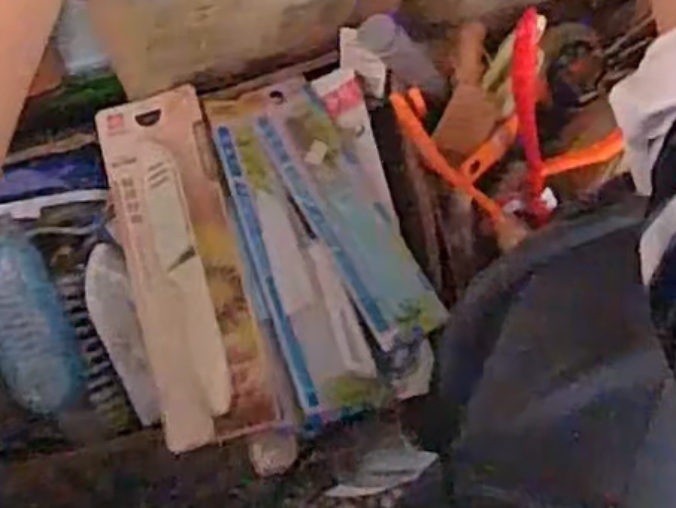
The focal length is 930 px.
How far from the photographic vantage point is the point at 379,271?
27.38 inches

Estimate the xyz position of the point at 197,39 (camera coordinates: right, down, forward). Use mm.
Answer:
(-99, -151, 651)

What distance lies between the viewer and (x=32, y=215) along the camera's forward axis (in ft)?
2.298

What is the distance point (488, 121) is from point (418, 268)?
13.9 cm

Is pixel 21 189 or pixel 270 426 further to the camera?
pixel 21 189

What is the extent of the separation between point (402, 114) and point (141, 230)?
0.691ft

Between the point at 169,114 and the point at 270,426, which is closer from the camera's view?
the point at 270,426

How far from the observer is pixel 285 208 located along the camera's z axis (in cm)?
69.3

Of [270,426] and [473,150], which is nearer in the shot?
[270,426]

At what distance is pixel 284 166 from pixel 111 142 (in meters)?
0.130

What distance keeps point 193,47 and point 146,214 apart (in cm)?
12.4

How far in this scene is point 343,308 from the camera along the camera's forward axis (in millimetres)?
681

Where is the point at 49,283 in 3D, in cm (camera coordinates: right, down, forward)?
(-22.1, 2.2, 70.5)

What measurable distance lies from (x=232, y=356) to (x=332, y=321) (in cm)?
8.3

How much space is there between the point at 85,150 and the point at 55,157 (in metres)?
0.023

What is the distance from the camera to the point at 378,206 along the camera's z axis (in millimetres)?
713

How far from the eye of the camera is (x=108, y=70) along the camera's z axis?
2.326ft

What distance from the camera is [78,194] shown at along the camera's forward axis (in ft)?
2.343

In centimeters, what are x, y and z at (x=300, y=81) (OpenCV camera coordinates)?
(-3.0, -13.8, 74.1)

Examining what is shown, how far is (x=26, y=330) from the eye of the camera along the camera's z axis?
689 mm

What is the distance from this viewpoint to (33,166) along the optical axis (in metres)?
0.696
